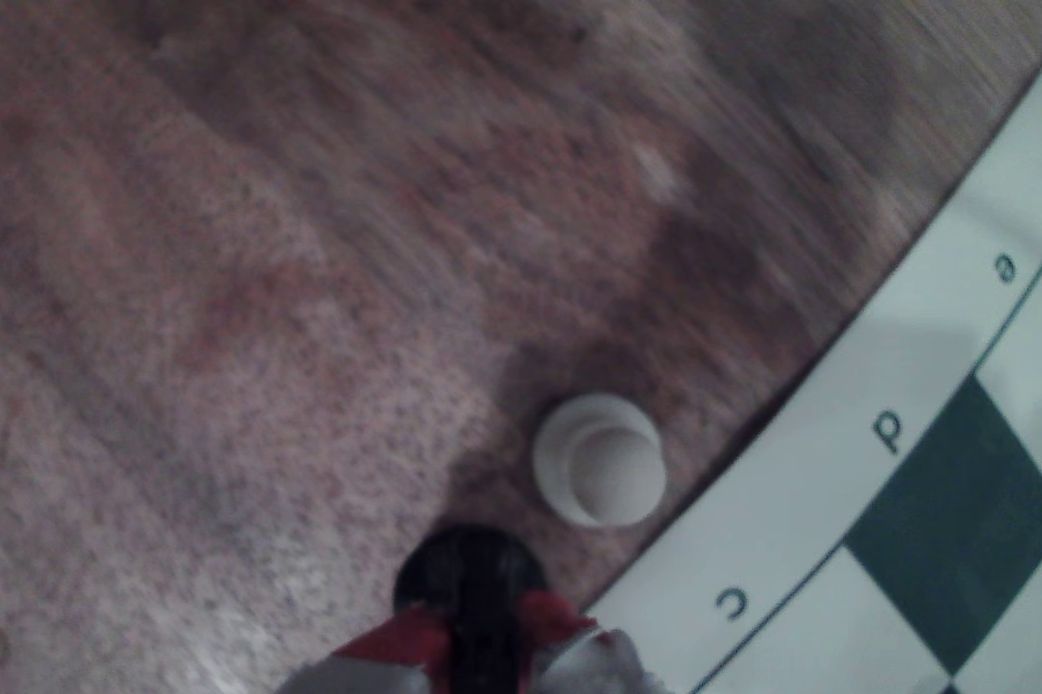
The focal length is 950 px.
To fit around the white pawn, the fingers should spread 19 millimeters.
